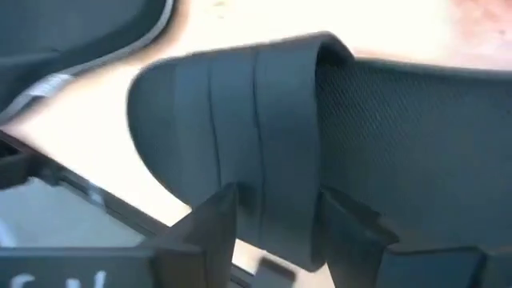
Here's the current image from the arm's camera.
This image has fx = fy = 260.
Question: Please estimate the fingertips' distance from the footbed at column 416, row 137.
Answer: 6.3 cm.

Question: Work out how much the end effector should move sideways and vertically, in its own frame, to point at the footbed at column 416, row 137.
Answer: Right: 5.9 cm / up: 2.0 cm.

